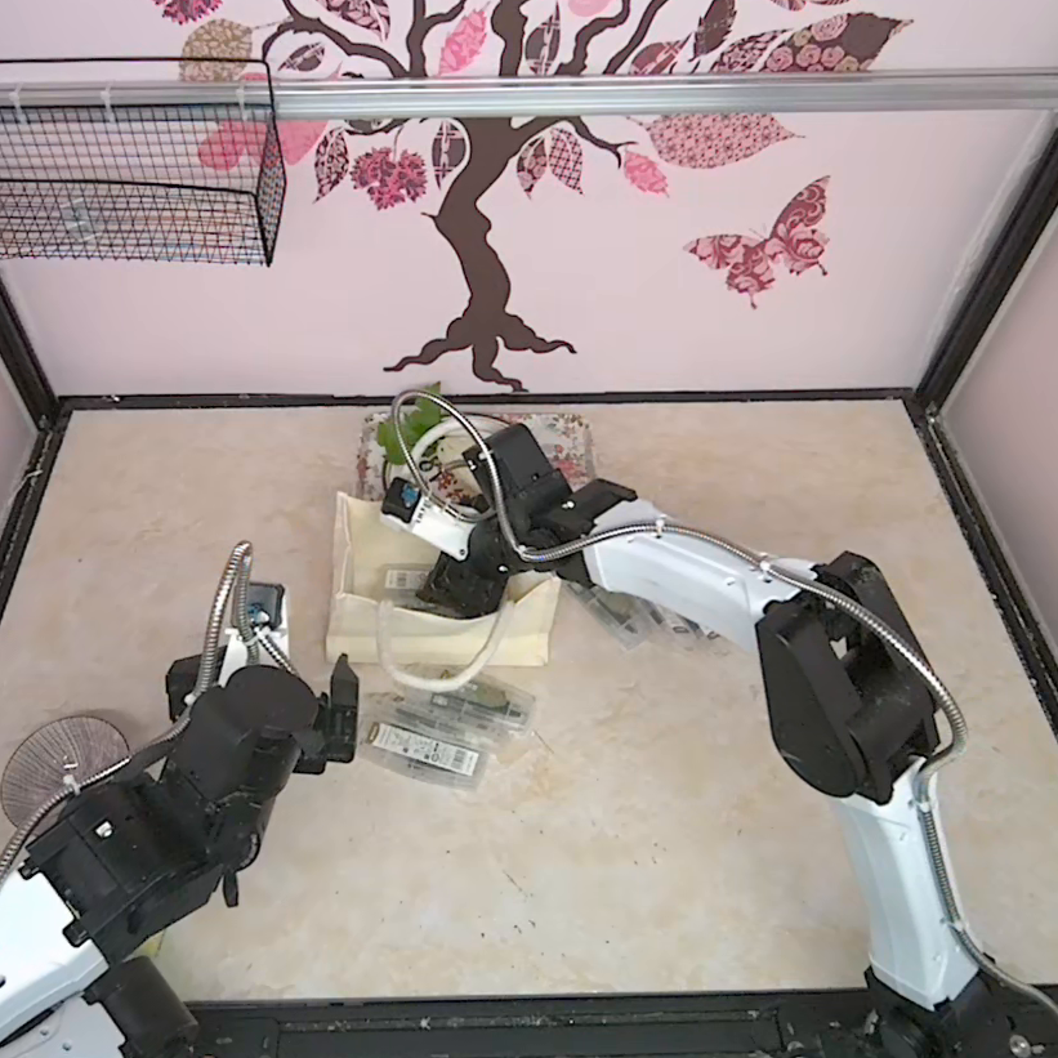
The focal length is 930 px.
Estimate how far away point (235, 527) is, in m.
1.10
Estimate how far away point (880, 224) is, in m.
1.11
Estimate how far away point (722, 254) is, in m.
1.14
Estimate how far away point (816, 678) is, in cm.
54.9
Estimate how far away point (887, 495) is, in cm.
113.7
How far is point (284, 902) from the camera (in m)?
0.84
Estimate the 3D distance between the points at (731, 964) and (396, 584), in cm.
47.3
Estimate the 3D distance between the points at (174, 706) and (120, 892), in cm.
19.7
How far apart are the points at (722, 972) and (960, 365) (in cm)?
82.3
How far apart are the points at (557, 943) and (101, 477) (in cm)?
75.0
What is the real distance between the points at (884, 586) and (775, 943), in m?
0.41
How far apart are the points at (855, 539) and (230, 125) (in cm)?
82.4
